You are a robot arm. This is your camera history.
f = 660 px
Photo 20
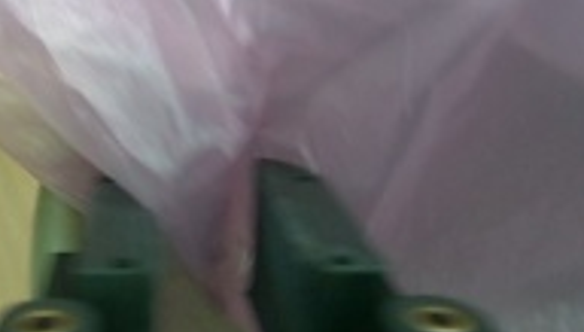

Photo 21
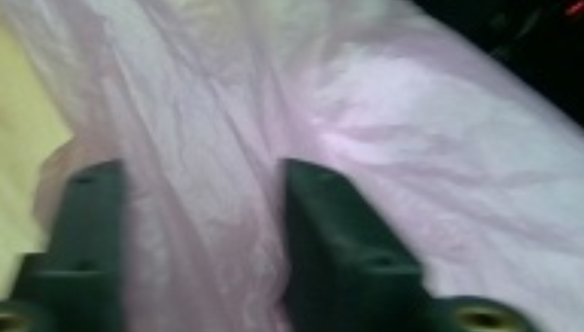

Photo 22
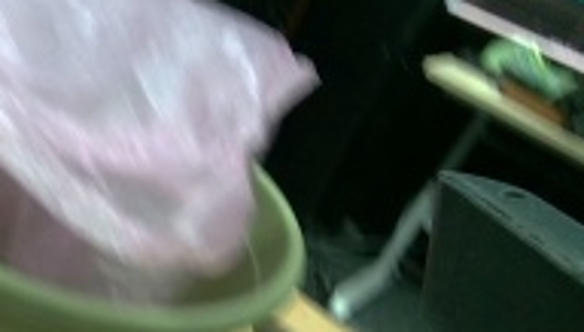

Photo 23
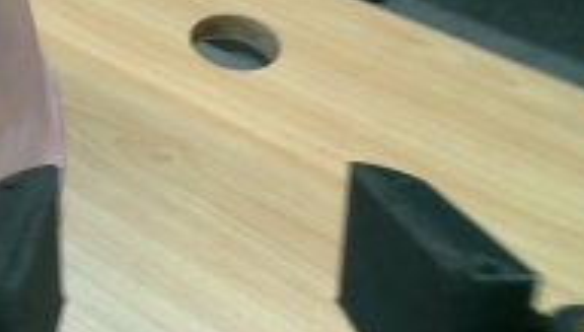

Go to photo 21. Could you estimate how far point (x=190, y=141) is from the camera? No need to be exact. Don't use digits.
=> Eleven centimetres.
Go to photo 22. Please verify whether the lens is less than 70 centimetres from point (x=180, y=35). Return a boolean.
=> True
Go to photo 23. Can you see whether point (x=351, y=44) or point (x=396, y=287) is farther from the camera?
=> Point (x=351, y=44).
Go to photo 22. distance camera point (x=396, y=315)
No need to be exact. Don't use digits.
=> Two hundred eleven centimetres.
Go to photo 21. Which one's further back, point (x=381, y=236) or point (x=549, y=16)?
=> Point (x=549, y=16).
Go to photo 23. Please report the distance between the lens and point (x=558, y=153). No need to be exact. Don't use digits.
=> Thirty-six centimetres.
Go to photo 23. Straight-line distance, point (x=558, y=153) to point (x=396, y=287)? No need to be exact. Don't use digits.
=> Twenty-nine centimetres.
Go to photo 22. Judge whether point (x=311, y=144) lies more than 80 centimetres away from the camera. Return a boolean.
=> True
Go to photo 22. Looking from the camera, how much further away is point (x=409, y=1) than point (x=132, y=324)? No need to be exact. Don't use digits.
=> One hundred fifty-three centimetres.
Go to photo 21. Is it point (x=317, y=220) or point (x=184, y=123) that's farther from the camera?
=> Point (x=184, y=123).
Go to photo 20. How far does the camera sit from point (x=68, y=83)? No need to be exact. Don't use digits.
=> Nine centimetres.
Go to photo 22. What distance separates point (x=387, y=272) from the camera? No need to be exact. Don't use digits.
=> Two hundred eighteen centimetres.
